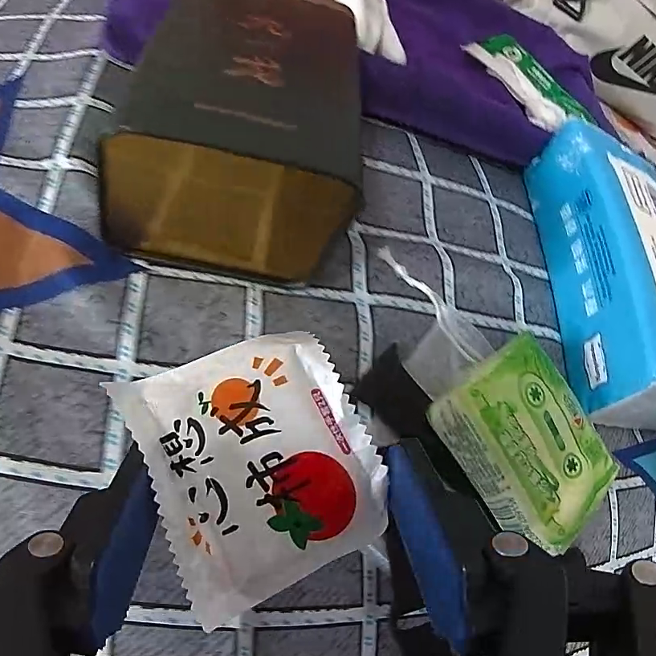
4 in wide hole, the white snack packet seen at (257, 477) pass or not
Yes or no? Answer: Yes.
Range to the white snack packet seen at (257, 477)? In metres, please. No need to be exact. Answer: 0.11 m.
